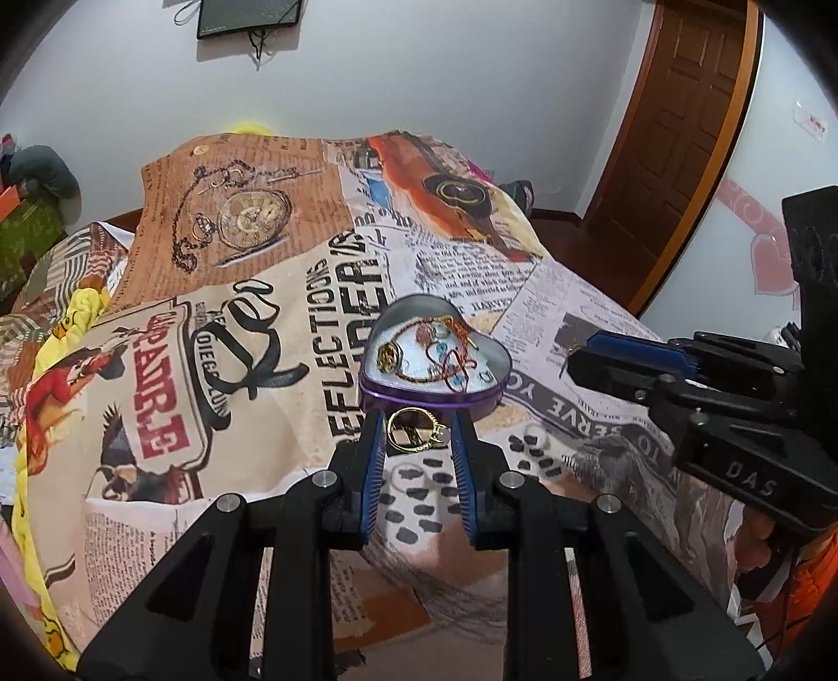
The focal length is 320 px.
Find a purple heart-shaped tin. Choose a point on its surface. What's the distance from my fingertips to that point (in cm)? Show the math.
Where the fingertips would meet: pixel (419, 421), depth ~ 13.1 cm
Purple heart-shaped tin: pixel (435, 362), depth ~ 21.1 cm
Forward = object depth - fingertip depth = 21.1 - 13.1 = 8.0 cm
Right of the fingertips ~ 1.0 cm
Down from the fingertips ~ -1.9 cm
Total distance = sqrt(forward**2 + right**2 + down**2) = sqrt(8.0**2 + 1.0**2 + (-1.9)**2) = 8.3 cm
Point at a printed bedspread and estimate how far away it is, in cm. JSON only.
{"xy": [252, 325], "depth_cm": 25.5}
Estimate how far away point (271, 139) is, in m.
0.580
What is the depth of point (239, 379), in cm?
21.5
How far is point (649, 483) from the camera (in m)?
0.163
